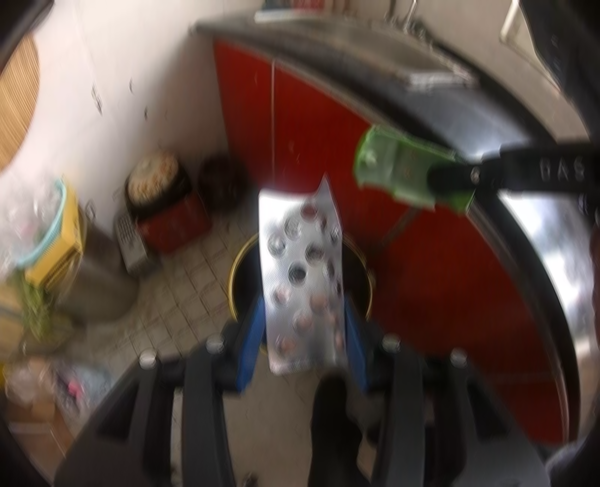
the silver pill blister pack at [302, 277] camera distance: 12.4 centimetres
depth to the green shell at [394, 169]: 12.6 centimetres
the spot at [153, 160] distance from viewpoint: 65.2 centimetres
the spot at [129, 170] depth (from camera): 68.0 centimetres
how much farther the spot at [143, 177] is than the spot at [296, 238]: 49.6 centimetres
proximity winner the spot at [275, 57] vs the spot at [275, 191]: the spot at [275, 57]
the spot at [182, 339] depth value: 74.0 centimetres
